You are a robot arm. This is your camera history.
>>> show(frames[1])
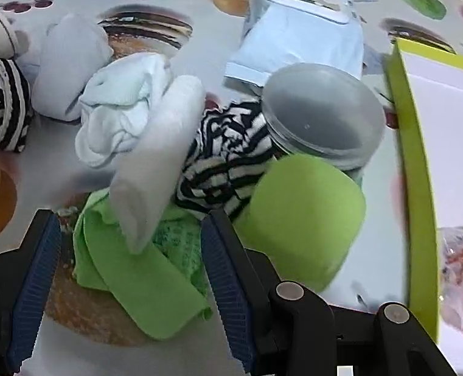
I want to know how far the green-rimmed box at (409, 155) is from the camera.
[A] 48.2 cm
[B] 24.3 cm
B
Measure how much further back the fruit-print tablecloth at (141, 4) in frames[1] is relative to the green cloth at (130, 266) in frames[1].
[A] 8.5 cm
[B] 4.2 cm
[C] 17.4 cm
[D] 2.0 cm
C
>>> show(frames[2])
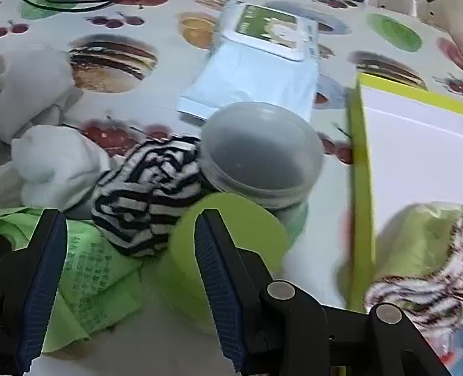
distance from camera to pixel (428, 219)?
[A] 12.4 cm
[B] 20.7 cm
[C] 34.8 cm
B
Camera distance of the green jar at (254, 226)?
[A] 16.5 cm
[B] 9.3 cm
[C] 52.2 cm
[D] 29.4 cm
A
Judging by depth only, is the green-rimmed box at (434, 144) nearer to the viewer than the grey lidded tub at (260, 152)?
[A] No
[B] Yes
A
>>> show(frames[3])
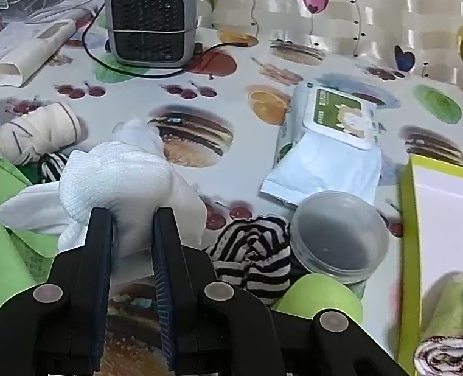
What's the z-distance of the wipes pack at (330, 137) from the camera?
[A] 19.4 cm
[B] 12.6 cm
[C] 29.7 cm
C
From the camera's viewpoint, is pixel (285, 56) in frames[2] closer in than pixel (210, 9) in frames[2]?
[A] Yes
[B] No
A
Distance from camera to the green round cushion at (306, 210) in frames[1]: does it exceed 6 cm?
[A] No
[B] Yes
B
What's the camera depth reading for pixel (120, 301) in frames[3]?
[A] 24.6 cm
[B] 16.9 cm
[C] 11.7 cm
A
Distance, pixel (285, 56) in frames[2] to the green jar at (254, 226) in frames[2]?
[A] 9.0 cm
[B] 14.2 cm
B
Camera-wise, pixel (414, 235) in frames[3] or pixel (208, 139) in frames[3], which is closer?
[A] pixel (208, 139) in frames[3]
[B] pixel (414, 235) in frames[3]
B
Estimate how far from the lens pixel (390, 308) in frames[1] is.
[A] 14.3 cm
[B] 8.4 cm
B
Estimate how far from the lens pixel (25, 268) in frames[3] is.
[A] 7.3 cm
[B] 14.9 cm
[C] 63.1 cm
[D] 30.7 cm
B
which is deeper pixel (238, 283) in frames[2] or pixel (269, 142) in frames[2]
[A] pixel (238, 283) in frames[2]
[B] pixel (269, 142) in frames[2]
B
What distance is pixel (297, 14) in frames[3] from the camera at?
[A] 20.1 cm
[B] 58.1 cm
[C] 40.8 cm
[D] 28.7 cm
B
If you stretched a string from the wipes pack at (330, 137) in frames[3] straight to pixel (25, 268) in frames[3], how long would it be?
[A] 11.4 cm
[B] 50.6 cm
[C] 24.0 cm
C
